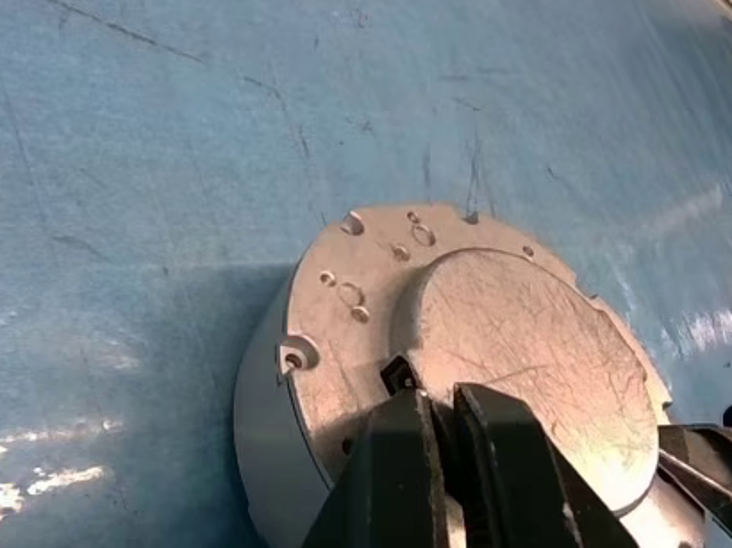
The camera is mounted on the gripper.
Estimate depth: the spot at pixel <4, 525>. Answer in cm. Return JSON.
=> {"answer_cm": 10.0}
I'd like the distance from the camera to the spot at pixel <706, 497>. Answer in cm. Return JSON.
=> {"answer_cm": 13.9}
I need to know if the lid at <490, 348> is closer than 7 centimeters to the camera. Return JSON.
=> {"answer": false}
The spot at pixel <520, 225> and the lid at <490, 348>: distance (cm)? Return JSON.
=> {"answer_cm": 14.0}
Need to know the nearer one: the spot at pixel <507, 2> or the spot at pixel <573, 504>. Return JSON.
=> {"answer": "spot at pixel <573, 504>"}
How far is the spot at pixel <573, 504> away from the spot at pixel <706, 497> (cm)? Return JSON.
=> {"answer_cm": 8.6}
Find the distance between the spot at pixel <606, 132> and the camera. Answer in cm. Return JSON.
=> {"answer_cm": 36.6}
